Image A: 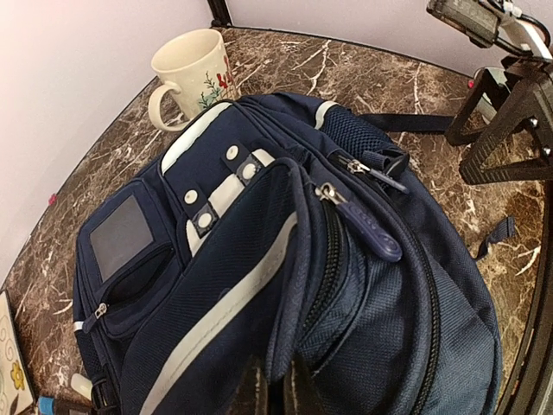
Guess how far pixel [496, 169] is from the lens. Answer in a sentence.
I'd say 6.1 inches.
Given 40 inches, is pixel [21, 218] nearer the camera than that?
yes
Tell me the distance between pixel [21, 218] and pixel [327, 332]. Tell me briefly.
Estimated: 22.3 inches.
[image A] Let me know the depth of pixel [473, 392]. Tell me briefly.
Somewhere near 3.8 inches.
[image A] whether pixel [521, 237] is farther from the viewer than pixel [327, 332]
yes
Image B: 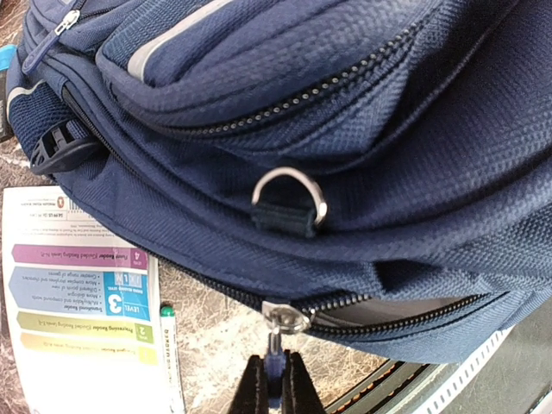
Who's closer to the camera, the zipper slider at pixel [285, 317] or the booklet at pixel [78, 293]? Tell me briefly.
The zipper slider, I think.
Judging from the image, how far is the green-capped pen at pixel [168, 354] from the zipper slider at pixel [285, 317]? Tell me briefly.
Best guess: 7.0 inches.
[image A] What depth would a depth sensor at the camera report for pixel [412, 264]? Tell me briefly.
Close to 4.7 inches.
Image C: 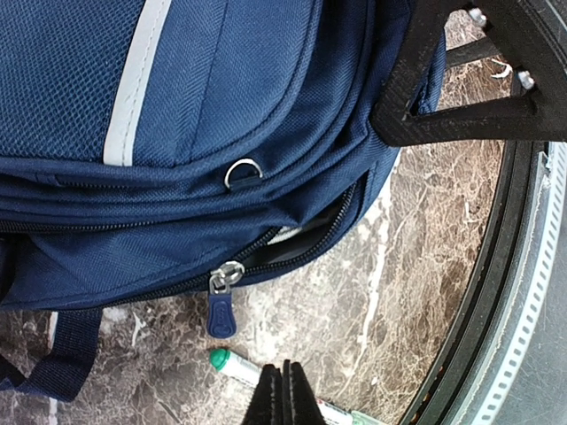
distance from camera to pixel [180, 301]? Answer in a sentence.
Pixel [180, 301] sits about 5.5 inches away.
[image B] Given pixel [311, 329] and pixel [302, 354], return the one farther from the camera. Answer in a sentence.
I think pixel [302, 354].
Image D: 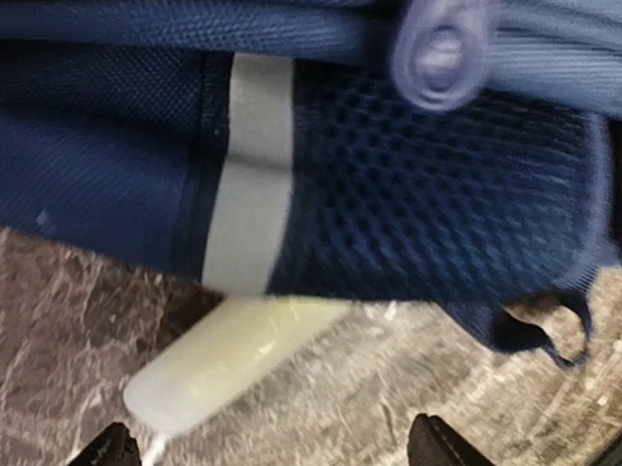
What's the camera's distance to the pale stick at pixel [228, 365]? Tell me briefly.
About 4.4 inches.
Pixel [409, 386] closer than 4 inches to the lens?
no
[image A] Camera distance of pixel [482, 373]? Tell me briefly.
Looks like 3.9 inches.
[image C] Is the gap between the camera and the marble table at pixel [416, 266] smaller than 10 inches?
yes
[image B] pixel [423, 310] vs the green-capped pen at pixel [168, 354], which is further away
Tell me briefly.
The green-capped pen at pixel [168, 354], by depth.
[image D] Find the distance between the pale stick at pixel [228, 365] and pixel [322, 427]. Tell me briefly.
~2.0 inches
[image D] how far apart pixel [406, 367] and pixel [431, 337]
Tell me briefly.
Just about 0.5 inches.
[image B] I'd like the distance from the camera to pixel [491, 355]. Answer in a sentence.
The depth is 10.7 inches.
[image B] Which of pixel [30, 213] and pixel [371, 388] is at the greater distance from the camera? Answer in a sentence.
It would be pixel [371, 388].
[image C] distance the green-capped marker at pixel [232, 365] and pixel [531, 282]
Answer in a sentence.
That's roughly 10.2 inches.
